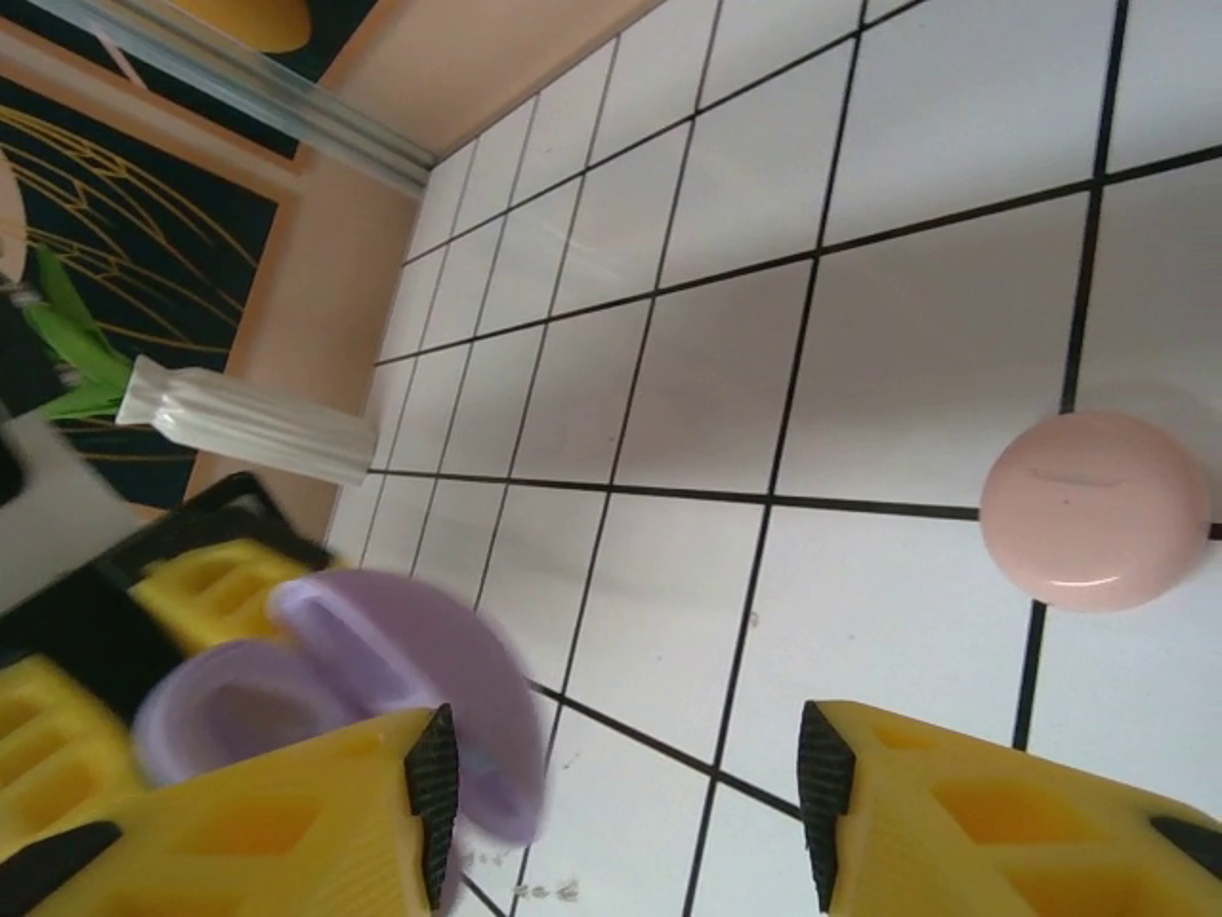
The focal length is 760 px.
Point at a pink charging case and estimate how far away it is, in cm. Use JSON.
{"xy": [1095, 511], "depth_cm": 17.6}
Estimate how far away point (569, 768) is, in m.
0.330
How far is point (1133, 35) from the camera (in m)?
0.220
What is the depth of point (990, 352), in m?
0.228
